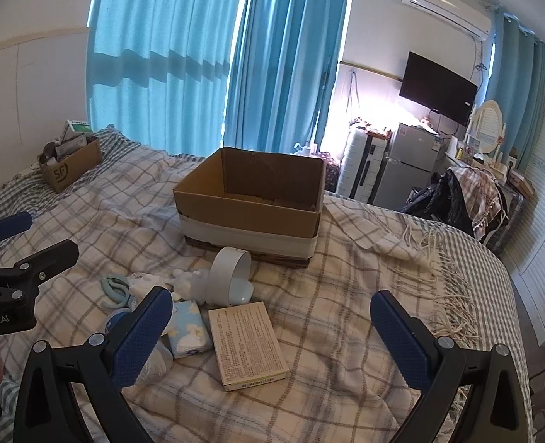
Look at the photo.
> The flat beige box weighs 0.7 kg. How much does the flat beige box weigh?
The flat beige box weighs 0.7 kg.
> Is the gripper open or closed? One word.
Open
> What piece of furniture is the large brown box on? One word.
Bed
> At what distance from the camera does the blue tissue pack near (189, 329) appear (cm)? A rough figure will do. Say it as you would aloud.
twenty-seven centimetres
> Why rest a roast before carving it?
Resting lets the juices settle so that less runs out when the meat is cut.
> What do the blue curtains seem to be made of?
Thin fabric
